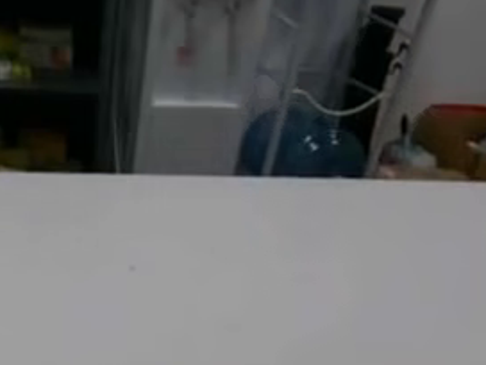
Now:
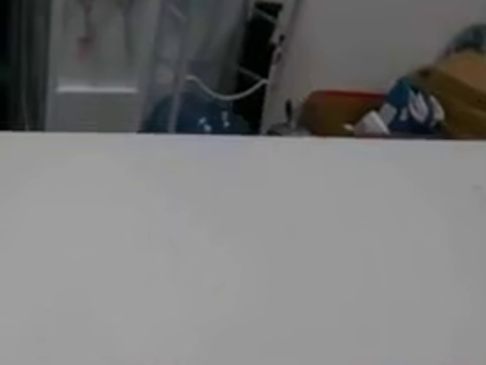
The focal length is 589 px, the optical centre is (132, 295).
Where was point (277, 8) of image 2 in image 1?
[399, 13]
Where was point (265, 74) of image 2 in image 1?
[379, 86]
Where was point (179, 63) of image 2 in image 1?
[286, 75]
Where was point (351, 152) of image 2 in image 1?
out of view
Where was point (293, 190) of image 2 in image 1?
out of view
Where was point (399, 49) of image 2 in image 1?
out of view
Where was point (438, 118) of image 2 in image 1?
out of view
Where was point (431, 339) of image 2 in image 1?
out of view
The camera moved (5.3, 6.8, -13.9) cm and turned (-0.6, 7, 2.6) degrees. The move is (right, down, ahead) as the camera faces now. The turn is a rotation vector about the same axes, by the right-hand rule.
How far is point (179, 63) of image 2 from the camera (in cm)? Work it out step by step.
Match in image 1: (286, 75)
Lens distortion: small
With the camera's turn undone = (286, 75) rotated by (0.6, -7, -2.6) degrees = (202, 68)
Parallax in x = 202 - 179 = 23 px
Pixels from centre = 202 - 132 = 70 px
Depth = (focal length × move right - pixels from centre × move ahead) / parallax = (589 × 5.3 - 70 × (-13.9)) / 23 = (3121.7 - (-973)) / 23 = 4094.7 / 23 = 178.0 cm
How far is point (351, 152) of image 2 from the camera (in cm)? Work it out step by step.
Match in image 1: out of view, so can't triangulate
Depth by eye ≈ 67.3 cm
